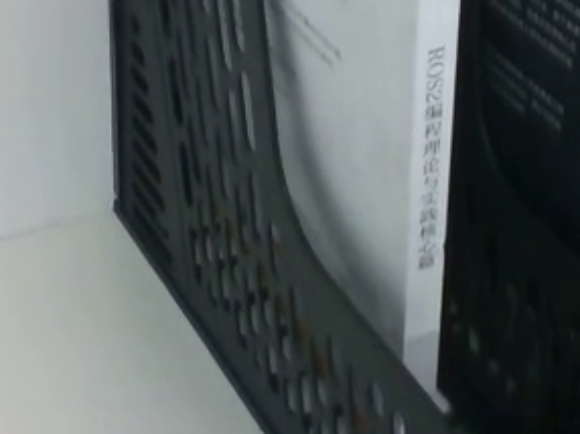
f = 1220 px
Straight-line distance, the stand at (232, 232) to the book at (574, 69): 14 cm.
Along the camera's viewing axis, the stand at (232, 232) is 46 cm out.
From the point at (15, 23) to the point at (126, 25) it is 5 cm.
